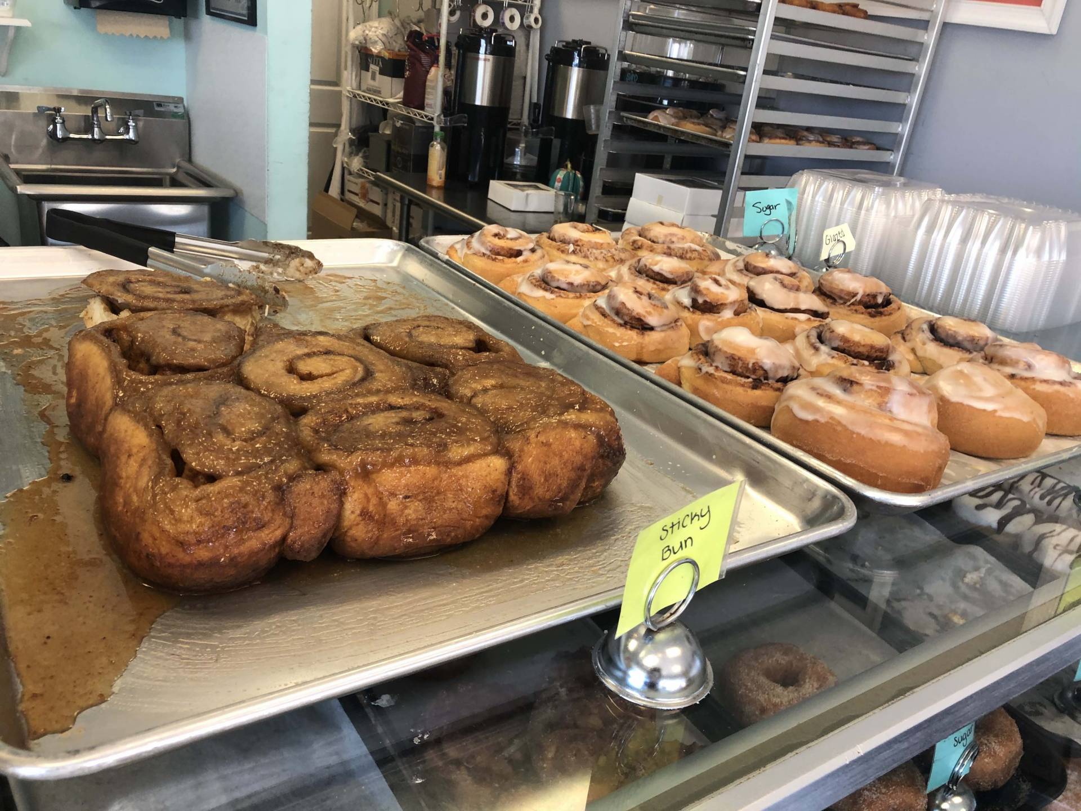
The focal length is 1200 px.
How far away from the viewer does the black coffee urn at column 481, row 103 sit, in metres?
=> 2.675 m
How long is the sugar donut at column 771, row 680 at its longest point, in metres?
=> 0.085 m
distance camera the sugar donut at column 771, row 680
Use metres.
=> 0.929 m
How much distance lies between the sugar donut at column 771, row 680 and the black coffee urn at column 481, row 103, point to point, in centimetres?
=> 198.1 cm
